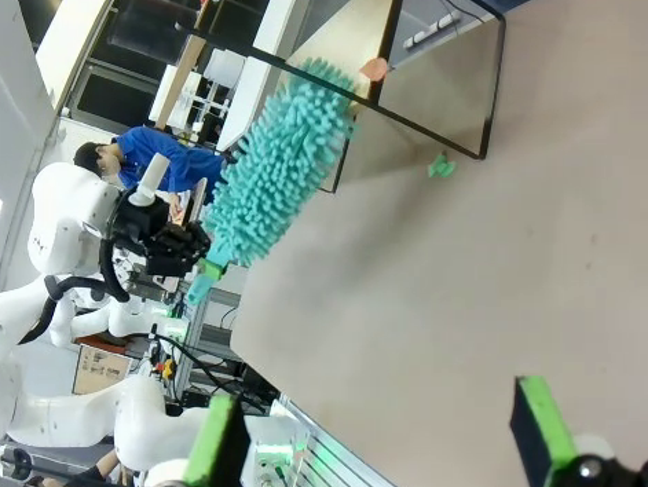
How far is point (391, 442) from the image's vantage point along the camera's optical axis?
1.766 feet

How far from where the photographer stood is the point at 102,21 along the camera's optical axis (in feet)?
14.285

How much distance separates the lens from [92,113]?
4642mm

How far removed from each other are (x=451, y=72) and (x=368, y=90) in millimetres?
216

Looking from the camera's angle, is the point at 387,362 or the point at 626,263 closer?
the point at 626,263

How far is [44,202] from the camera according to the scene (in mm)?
655

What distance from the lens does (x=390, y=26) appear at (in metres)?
0.499

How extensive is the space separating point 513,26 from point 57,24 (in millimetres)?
4972

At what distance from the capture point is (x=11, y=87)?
328.0 cm

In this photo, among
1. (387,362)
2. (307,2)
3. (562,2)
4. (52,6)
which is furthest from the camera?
(52,6)

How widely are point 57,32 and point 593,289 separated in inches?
204.90

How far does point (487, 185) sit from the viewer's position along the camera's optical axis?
0.524 metres

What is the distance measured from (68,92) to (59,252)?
4737 mm

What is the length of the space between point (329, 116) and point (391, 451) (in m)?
0.377

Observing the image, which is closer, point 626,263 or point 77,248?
point 626,263

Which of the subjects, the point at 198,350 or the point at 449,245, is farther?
the point at 198,350

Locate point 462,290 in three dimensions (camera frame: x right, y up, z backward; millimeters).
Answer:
(147, -50, -516)

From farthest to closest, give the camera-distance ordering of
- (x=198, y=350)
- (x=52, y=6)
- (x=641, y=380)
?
(x=52, y=6) → (x=198, y=350) → (x=641, y=380)

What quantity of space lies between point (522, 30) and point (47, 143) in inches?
205.83

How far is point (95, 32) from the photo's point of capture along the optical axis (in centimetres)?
434.7

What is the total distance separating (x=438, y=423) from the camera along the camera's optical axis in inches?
19.00

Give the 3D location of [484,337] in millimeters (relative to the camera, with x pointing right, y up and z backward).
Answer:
(156, -90, -462)

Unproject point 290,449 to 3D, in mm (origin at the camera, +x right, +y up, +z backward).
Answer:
(-67, -424, -972)
